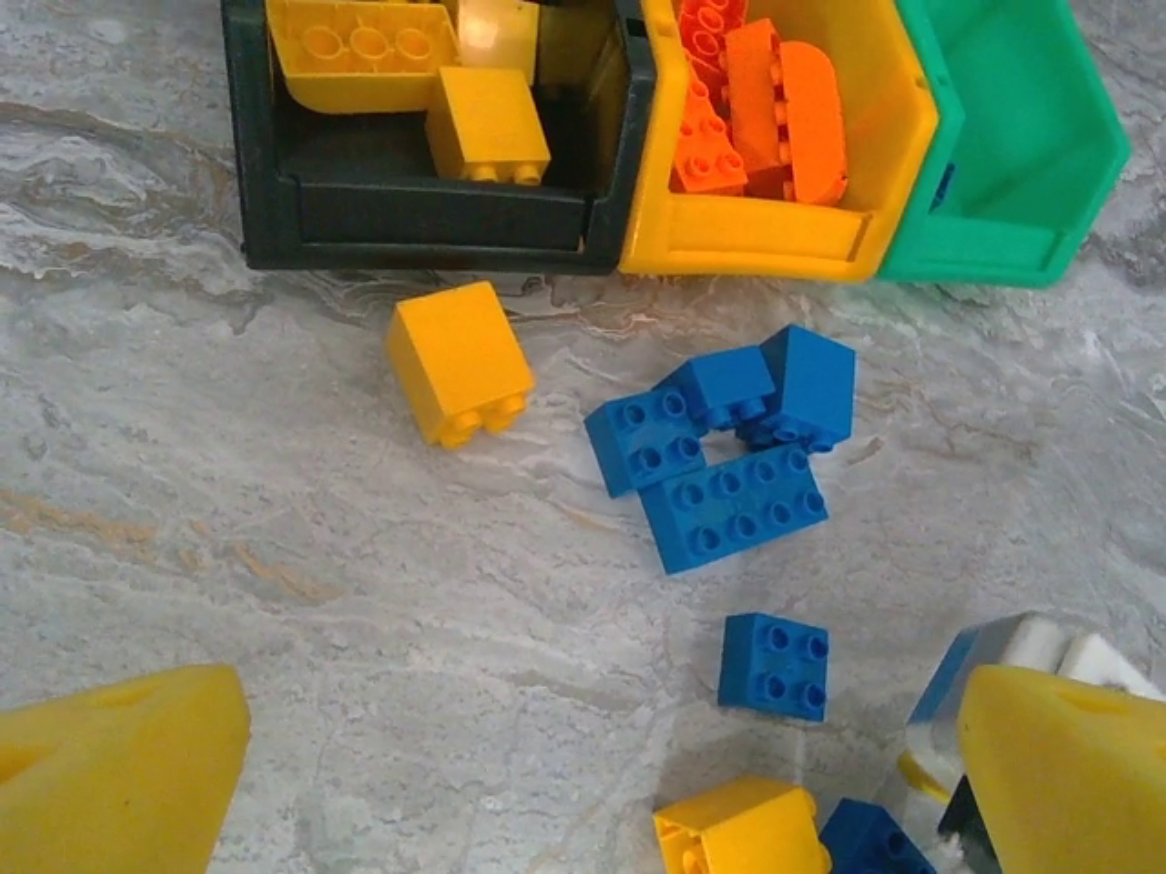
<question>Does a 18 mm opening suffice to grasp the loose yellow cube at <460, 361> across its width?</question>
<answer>nope</answer>
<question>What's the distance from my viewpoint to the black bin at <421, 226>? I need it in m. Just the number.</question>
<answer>0.221</answer>
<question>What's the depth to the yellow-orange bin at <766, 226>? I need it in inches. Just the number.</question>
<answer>10.6</answer>
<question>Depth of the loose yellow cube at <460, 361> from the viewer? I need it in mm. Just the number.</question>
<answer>218</answer>
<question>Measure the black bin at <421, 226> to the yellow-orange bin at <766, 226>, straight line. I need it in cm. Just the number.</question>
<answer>12.8</answer>
